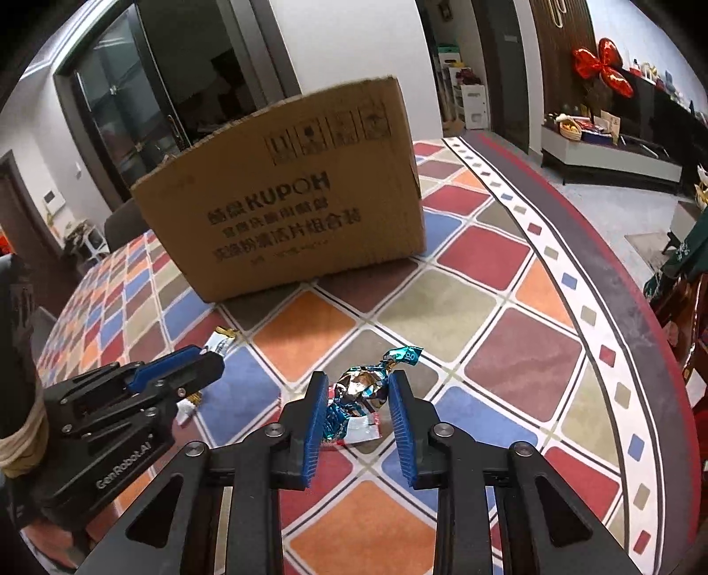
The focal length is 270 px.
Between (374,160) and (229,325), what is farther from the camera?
(229,325)

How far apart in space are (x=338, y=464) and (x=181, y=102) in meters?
4.116

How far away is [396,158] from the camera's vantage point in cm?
16.3

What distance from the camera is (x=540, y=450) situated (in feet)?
0.363

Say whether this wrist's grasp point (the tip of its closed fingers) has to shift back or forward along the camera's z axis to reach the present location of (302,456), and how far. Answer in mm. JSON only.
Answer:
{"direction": "back", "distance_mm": 62}

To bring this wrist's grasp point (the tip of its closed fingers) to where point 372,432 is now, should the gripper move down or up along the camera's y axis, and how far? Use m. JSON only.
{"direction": "down", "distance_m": 0.037}

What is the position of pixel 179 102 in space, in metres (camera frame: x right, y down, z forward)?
(-2.327, -2.626, 2.216)

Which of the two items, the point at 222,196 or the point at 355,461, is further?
the point at 222,196

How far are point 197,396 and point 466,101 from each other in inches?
138.32

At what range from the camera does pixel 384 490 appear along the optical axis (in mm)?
123

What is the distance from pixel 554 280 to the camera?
18.1 centimetres

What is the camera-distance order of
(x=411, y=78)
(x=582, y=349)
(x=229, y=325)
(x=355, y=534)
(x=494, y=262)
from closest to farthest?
(x=355, y=534)
(x=582, y=349)
(x=494, y=262)
(x=229, y=325)
(x=411, y=78)

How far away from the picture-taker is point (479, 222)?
24.7 cm

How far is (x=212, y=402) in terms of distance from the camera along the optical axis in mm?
185

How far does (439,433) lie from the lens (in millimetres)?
72

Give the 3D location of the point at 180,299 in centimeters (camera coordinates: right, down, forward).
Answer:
(-22.7, -0.7, 29.5)

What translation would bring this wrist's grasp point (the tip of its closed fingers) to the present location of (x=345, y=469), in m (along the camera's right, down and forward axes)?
(-0.008, 0.058, 0.007)

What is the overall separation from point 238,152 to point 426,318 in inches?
6.94

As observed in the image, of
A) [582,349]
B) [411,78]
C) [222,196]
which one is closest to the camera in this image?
[582,349]

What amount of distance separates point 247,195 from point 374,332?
0.448ft

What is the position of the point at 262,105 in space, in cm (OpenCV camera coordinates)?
(-52.4, -108.8, 113.2)

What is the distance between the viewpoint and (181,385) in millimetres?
114

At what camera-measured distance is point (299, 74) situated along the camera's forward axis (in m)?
0.849

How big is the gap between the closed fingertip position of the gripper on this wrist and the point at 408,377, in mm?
48

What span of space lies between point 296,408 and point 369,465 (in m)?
0.077

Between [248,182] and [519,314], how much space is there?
21.5 centimetres

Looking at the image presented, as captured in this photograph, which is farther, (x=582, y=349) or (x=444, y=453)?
(x=582, y=349)
